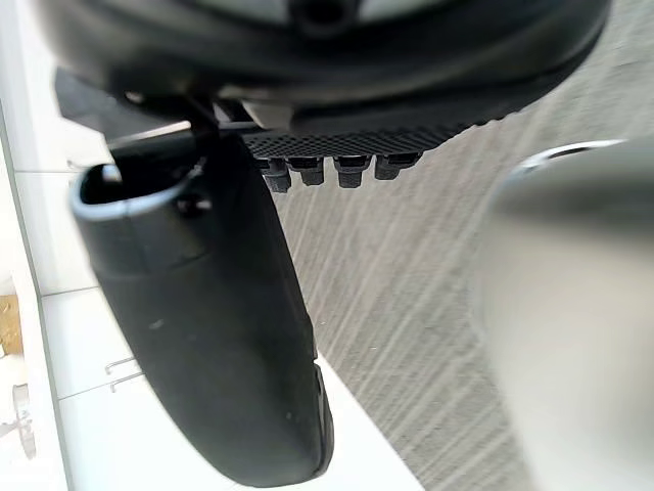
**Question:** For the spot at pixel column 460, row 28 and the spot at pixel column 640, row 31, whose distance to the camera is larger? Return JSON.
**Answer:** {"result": "spot at pixel column 640, row 31"}

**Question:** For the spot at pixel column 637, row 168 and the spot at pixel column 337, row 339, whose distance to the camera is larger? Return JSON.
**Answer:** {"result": "spot at pixel column 337, row 339"}

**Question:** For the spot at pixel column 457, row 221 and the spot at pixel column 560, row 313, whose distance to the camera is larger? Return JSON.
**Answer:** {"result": "spot at pixel column 457, row 221"}

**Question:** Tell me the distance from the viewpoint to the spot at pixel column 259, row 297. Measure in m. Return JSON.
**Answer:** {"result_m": 0.060}

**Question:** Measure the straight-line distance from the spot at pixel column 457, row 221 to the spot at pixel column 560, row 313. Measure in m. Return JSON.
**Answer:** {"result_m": 0.566}

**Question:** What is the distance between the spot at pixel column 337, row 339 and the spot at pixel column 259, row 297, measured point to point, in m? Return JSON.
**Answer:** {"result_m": 1.051}

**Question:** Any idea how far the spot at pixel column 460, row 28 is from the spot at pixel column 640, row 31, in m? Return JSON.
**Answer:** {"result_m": 0.685}

